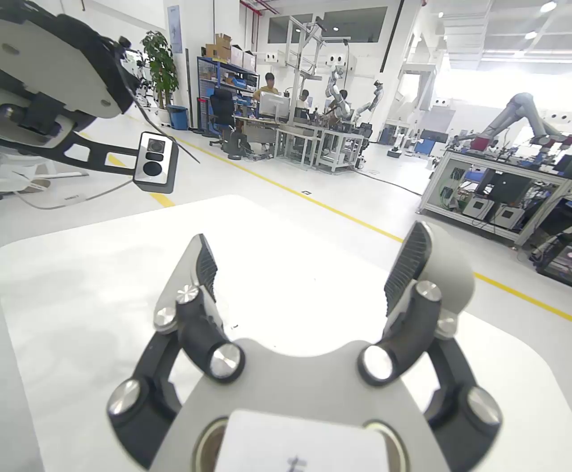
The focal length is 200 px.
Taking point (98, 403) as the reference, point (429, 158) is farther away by 5.72 meters.
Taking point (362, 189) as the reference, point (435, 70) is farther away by 1.58 meters.
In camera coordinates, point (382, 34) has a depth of 5.03 meters.
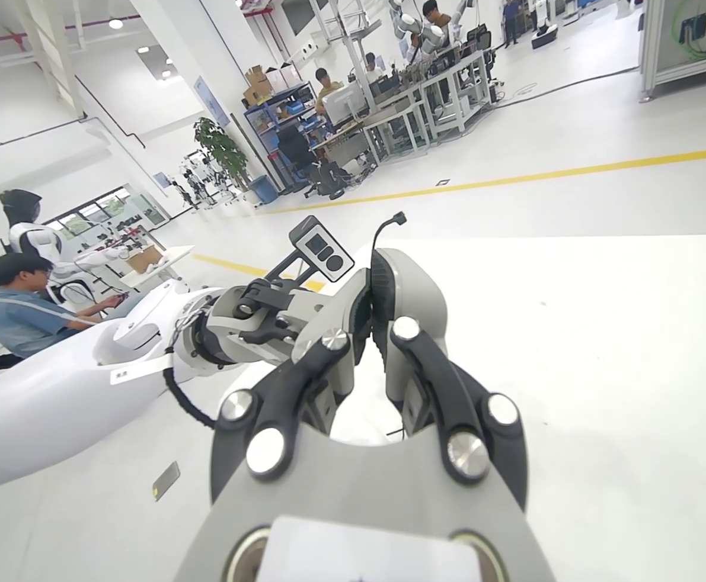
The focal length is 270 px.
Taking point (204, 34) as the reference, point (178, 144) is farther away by 2.14 meters.
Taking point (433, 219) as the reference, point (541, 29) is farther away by 1.92 meters.
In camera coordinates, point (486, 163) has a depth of 2.43 meters.
